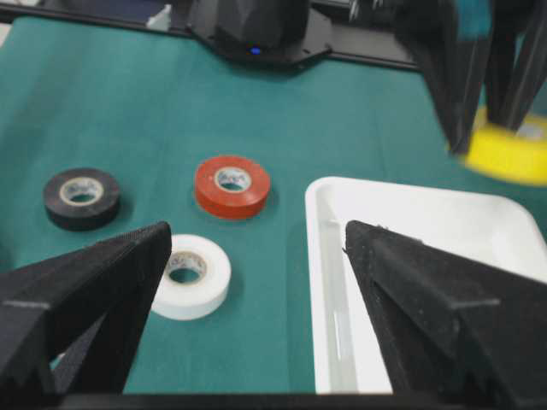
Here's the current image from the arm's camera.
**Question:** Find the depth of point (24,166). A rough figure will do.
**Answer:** Around 0.53 meters.

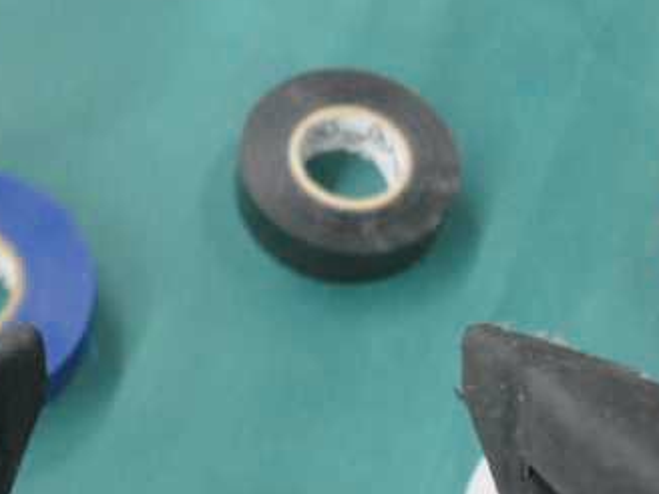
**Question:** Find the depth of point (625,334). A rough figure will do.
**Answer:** Around 0.39 meters.

